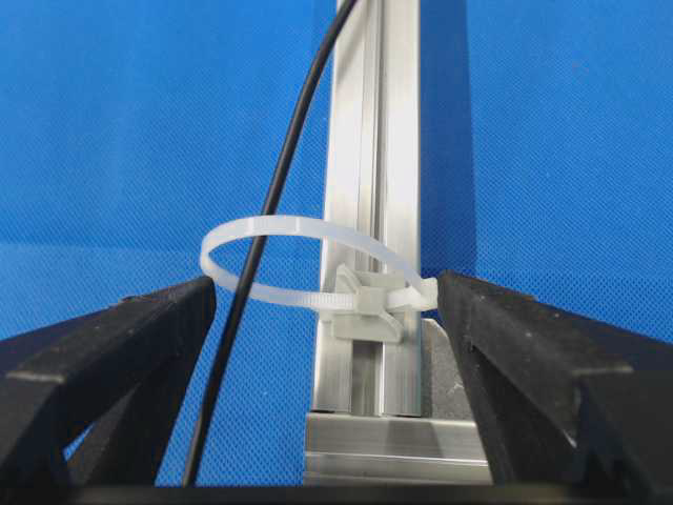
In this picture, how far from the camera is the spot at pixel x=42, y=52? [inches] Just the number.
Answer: 10.5
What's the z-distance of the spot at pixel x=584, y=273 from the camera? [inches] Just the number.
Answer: 8.9
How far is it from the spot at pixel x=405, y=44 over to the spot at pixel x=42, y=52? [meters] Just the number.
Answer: 0.142
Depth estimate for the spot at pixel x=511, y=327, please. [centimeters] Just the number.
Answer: 11.0
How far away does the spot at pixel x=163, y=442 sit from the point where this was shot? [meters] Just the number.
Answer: 0.132
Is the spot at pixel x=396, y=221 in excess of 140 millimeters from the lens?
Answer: Yep.
